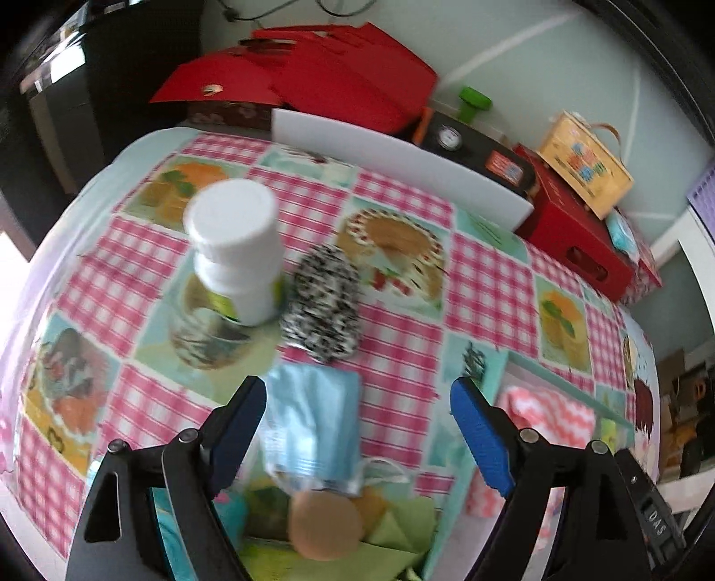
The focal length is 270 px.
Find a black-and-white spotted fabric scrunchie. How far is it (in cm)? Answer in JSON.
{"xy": [324, 309], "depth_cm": 18.3}
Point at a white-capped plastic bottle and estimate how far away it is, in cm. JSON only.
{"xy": [237, 250], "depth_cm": 12.2}
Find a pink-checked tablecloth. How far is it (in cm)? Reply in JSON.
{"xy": [402, 358], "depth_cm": 21.8}
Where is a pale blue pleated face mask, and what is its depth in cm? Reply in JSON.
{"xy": [313, 425], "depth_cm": 15.9}
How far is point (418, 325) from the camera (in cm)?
23.4
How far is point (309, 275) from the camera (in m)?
0.189
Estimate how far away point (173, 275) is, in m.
0.204
